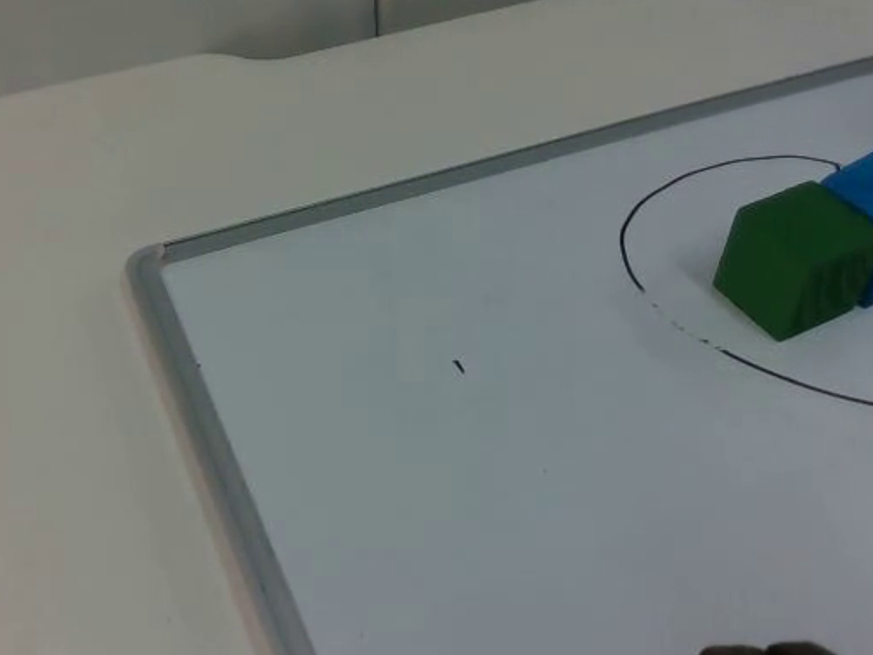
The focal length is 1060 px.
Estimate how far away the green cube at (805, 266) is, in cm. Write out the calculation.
Physical size ≈ 7.3 cm
Edges: (735, 219), (855, 301)
Size in the image = √((855 - 735)² + (301 - 219)²) = 145 px
Distance from the camera = focal length × physical size / size in the image = 1060 × 7.3 / 145 = 53.4 cm
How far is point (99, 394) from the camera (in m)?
0.520
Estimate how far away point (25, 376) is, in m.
0.529
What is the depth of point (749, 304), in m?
0.540
